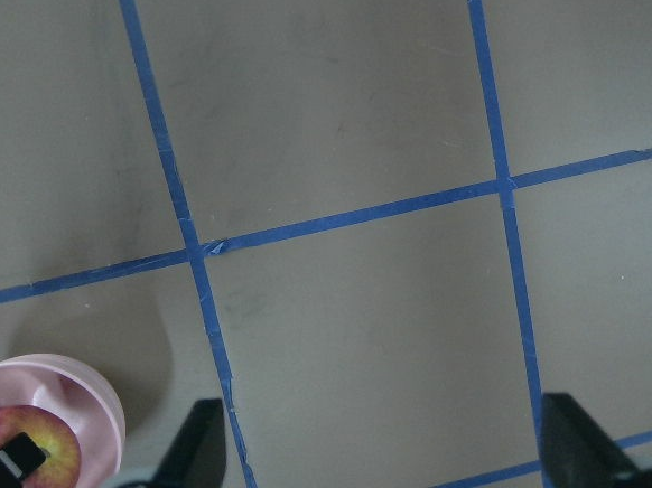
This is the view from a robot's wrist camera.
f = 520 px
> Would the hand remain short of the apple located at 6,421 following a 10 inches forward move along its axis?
no
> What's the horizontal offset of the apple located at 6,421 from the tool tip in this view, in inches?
left by 8.9
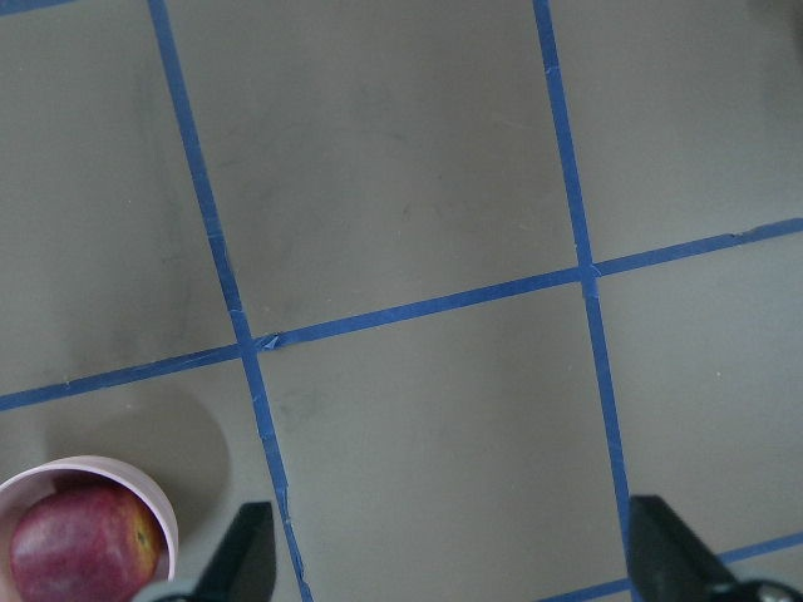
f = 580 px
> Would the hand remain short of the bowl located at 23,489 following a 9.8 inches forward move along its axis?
no
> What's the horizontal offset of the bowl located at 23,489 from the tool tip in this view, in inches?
left by 9.8
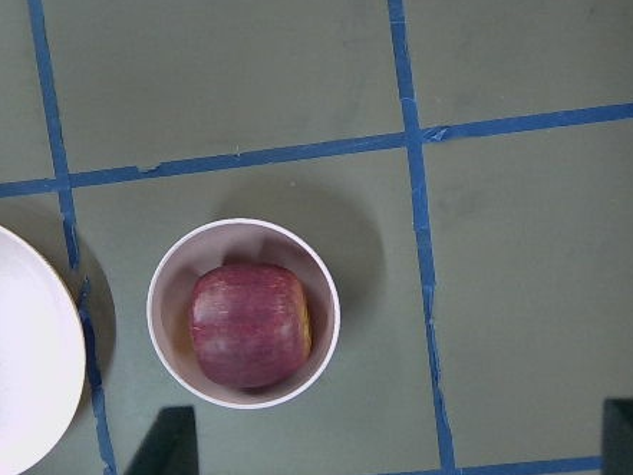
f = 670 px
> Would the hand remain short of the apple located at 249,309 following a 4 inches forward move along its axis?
yes
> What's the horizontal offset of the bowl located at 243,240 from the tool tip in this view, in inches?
left by 3.2
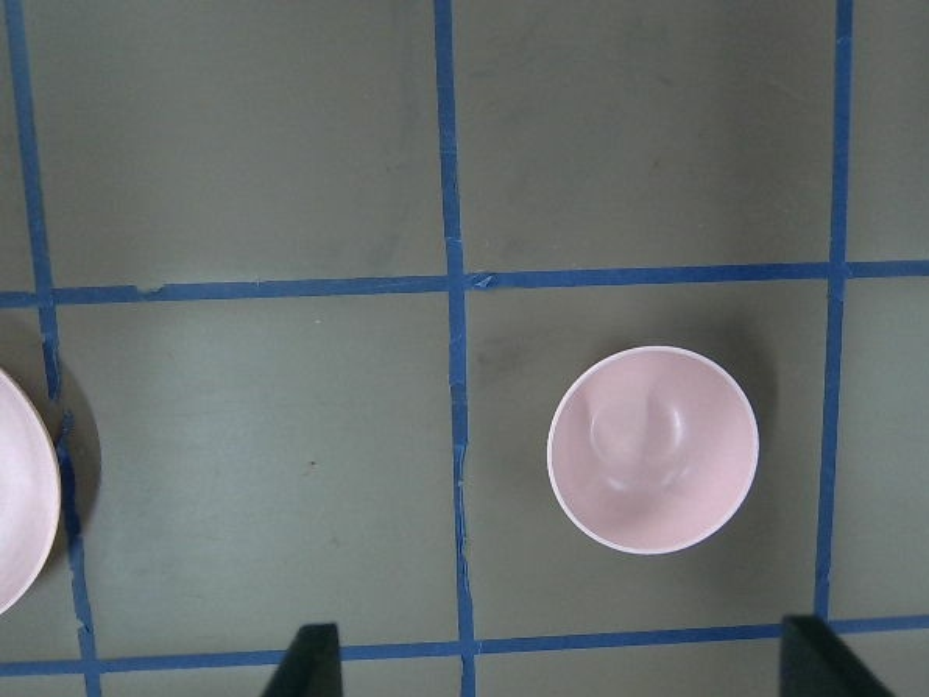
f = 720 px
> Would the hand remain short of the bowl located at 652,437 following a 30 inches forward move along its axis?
no
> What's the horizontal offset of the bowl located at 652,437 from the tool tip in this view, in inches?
right by 3.1
